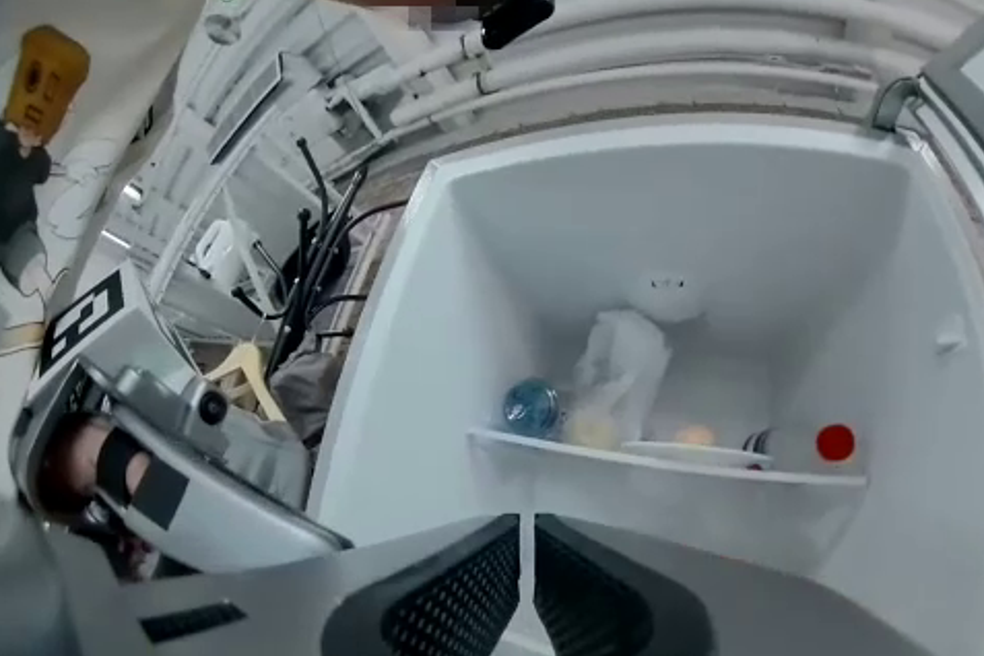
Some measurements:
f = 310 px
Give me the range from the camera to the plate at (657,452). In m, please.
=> 0.279 metres
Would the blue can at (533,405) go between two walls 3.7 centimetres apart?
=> no
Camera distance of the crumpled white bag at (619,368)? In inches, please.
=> 15.5 inches
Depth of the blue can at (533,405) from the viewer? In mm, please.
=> 353 millimetres
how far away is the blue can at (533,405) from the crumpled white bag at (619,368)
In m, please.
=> 0.128 metres
